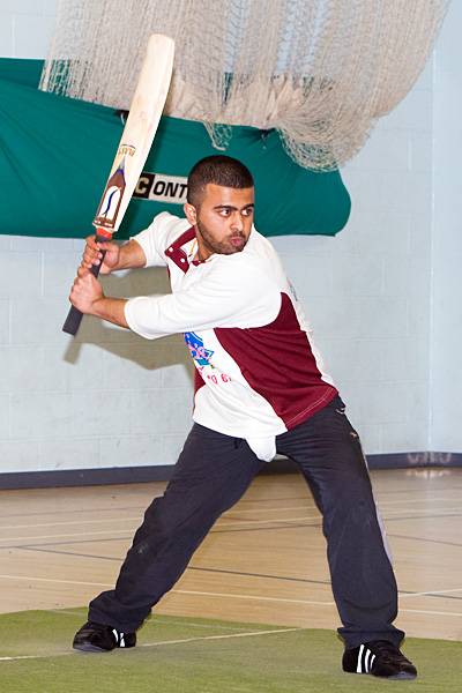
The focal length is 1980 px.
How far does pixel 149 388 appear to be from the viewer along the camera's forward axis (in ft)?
47.4

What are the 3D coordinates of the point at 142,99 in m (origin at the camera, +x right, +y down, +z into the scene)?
(-0.30, -0.84, 6.72)

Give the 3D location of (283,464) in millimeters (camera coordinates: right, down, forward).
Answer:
(410, 924, 15438)

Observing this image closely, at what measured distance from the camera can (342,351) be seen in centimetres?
1569

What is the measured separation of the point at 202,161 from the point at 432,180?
402 inches

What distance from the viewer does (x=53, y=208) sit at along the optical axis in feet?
41.4

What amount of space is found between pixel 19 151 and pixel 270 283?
640 centimetres

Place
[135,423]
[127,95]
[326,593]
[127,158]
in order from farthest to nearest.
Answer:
1. [135,423]
2. [127,95]
3. [326,593]
4. [127,158]

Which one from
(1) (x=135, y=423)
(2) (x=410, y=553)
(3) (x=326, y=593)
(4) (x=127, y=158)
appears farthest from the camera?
(1) (x=135, y=423)

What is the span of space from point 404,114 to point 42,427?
4270mm

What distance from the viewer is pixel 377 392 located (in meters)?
16.0

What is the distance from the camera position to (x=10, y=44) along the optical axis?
13347 millimetres

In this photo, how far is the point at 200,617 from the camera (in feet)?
25.7

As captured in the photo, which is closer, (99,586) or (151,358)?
(99,586)

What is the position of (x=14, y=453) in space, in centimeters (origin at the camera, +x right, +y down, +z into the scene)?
(-148, 73, 1355)

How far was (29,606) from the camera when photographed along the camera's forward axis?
8.10 m

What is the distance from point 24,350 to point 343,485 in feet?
25.4

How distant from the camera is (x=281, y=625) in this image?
7.62 metres

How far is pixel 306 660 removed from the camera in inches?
257

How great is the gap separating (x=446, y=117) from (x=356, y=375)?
7.45ft

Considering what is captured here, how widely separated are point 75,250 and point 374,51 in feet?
8.68

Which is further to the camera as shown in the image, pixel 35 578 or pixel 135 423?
pixel 135 423

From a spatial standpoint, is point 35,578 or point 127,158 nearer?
point 127,158
